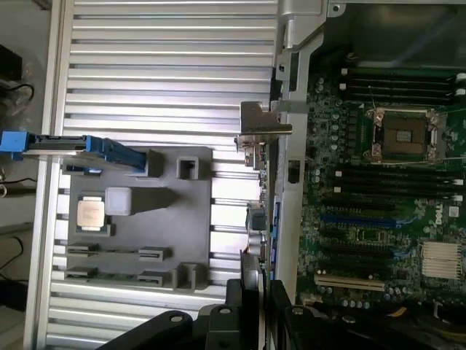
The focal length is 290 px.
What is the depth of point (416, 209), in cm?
37.4
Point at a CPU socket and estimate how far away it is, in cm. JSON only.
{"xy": [406, 135], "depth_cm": 37.8}
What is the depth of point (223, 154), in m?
0.42
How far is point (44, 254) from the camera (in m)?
0.45
